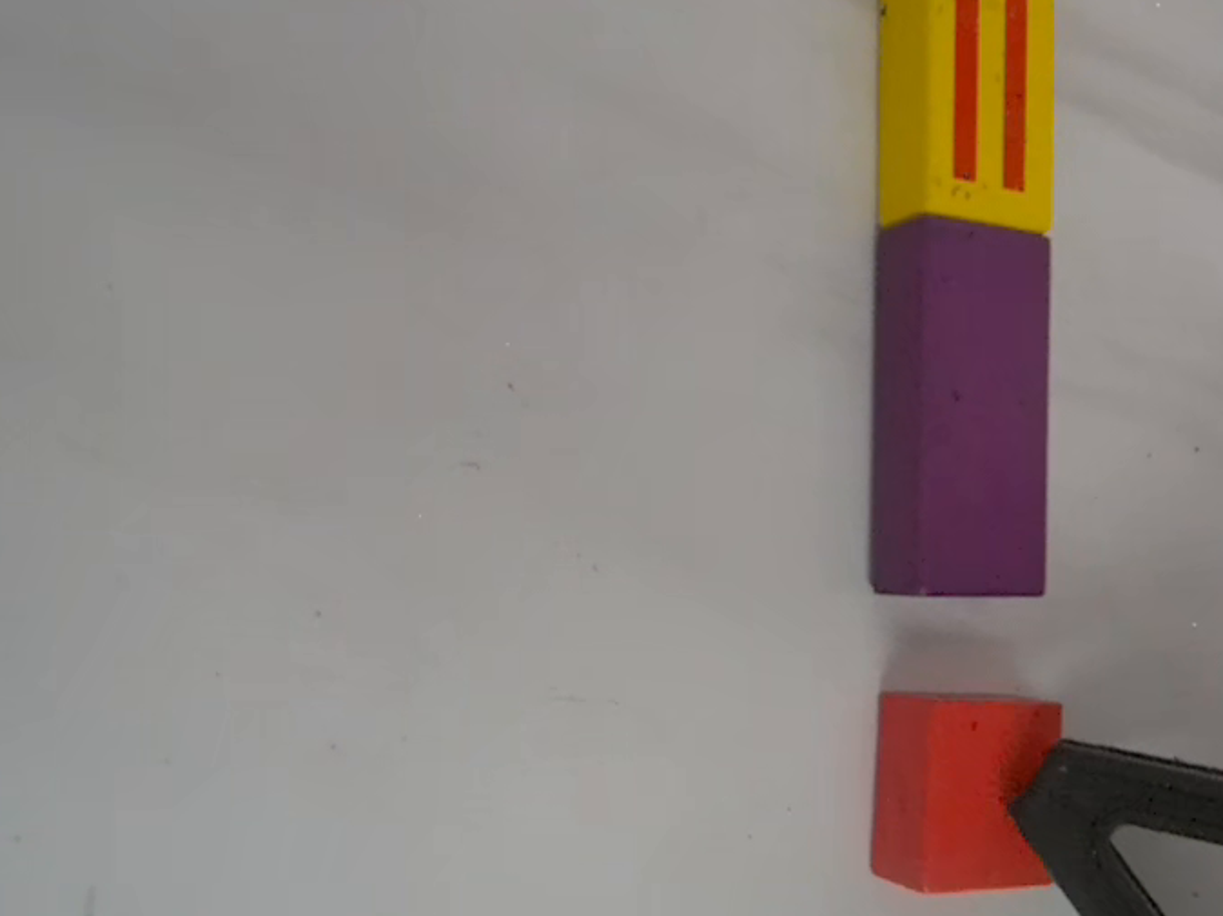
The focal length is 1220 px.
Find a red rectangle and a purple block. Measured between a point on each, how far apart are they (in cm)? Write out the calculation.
Red rectangle: at (968, 0), depth ≈ 20.5 cm
Purple block: at (955, 537), depth ≈ 20.4 cm
Offset in the image plane ≈ 8.4 cm
Depth offset = 20.5 - 20.4 = 0.1 cm
Total distance = sqrt(offset in the image plane^2 + depth offset^2) = sqrt(8.4^2 + 0.1^2) = 8.4 cm
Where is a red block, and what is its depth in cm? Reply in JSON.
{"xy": [955, 748], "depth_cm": 20.3}
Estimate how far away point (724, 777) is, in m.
0.20
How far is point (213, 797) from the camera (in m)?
0.16
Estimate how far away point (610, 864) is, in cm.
19.0
